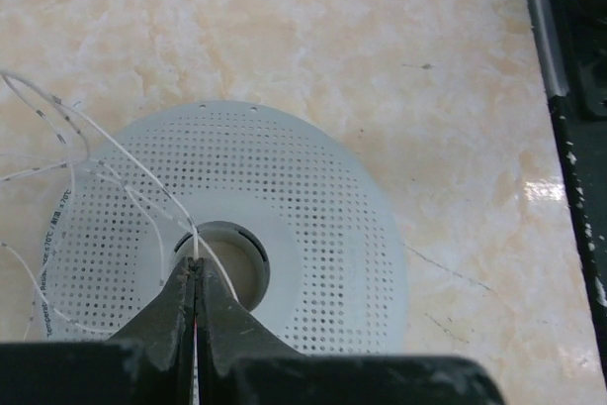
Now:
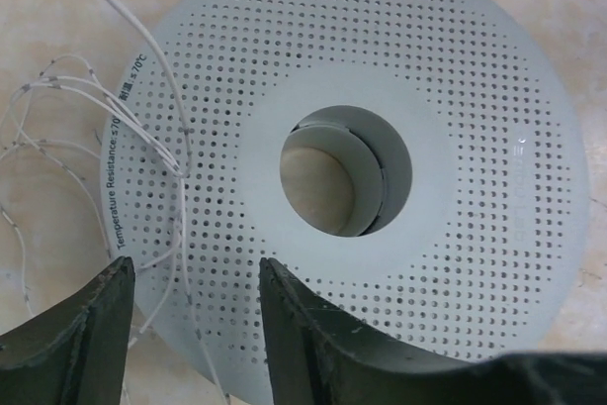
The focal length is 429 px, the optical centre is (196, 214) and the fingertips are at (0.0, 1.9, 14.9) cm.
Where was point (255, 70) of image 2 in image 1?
[150, 198]
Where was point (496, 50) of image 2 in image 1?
[334, 173]
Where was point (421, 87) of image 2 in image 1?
[275, 205]
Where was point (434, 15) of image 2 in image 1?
[286, 149]
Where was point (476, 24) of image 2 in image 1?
[317, 154]
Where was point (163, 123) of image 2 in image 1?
[82, 240]
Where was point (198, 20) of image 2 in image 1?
[109, 162]
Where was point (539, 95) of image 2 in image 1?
[367, 207]
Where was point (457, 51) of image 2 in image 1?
[303, 176]
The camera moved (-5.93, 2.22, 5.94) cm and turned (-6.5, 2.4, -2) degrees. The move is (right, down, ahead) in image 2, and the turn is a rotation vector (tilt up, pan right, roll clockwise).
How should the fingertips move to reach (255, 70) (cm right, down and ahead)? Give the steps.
Match in image 1: (150, 198)
Lens distortion: small
With the camera's turn undone = (150, 198) rotated by (6.5, -2.4, 2) degrees = (133, 147)
Parallax in x = 133 - 255 = -122 px
Pixels from centre = 133 - 196 = -63 px
Depth = (focal length * move right - pixels from centre * move ahead) / parallax = (429 * (-5.93) - (-63) * 5.94) / (-122) = (-2543.97 - (-374.22)) / (-122) = -2169.75 / (-122) = 17.8 cm
Right of the camera = (x - centre x) * depth / focal length = (255 - 196) * 17.8 / 429 = 2.4 cm
Down from the camera = (y - centre y) * depth / focal length = (70 - 214) * 17.8 / 429 = -6.0 cm
From the fingertips = (right, down, depth) - fingertips = (2.4, -6.0, 17.8) - (0.0, 1.9, 14.9) = (2.4, -7.9, 2.9) cm
Between the fingers? no
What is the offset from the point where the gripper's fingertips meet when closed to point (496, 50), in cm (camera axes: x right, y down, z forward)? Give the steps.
Match in image 1: (334, 173)
Lens distortion: small
With the camera's turn undone = (334, 173) rotated by (6.5, -2.4, 2) degrees = (319, 129)
Parallax in x = 319 - 496 = -177 px
Pixels from centre = 319 - 196 = 123 px
Depth = (focal length * move right - pixels from centre * move ahead) / parallax = (429 * (-5.93) - 123 * 5.94) / (-177) = (-2543.97 - 730.62) / (-177) = -3274.59 / (-177) = 18.5 cm
Right of the camera ~ 13.1 cm
Down from the camera ~ -7.2 cm
From the fingertips = (right, down, depth) - fingertips = (13.1, -7.2, 18.5) - (0.0, 1.9, 14.9) = (13.1, -9.1, 3.6) cm
Between the fingers? no
